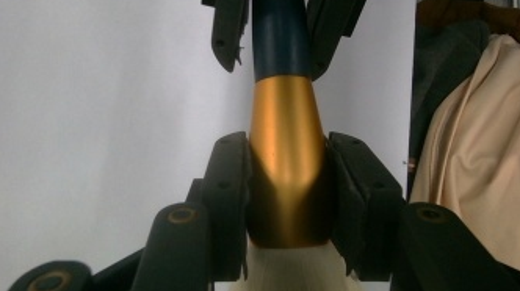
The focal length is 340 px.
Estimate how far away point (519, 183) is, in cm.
24.4
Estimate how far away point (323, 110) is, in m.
0.201
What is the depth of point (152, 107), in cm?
18.2
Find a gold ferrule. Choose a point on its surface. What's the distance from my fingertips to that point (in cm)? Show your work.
Where the fingertips would meet: at (284, 161), depth ~ 11.4 cm
Gold ferrule: at (290, 208), depth ~ 7.8 cm
Forward = object depth - fingertip depth = 7.8 - 11.4 = -3.6 cm
Right of the fingertips ~ -0.2 cm
Down from the fingertips ~ 0.8 cm
Straight-line distance = sqrt(forward**2 + right**2 + down**2) = sqrt((-3.6)**2 + (-0.2)**2 + 0.8**2) = 3.7 cm
